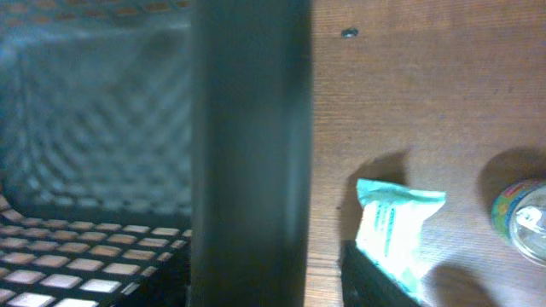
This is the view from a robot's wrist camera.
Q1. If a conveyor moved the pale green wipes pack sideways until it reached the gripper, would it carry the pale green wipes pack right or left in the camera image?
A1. left

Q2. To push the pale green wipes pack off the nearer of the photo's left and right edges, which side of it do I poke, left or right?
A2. left

